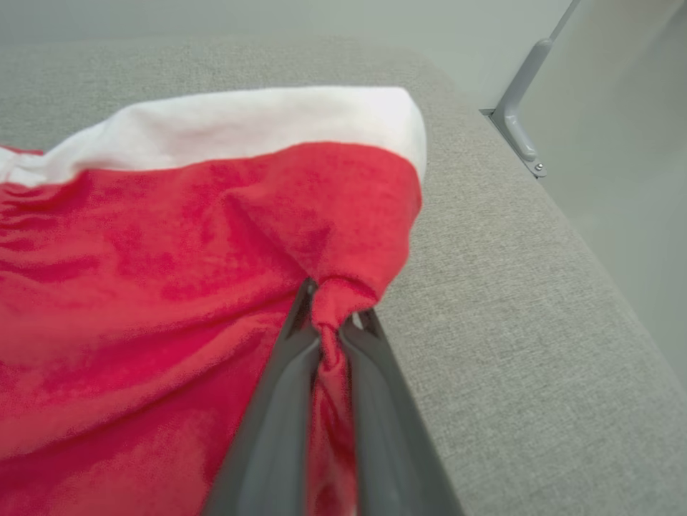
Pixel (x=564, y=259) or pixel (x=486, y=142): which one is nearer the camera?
pixel (x=564, y=259)

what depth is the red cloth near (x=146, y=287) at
around 141 millimetres

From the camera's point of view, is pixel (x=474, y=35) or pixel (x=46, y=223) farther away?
pixel (x=474, y=35)

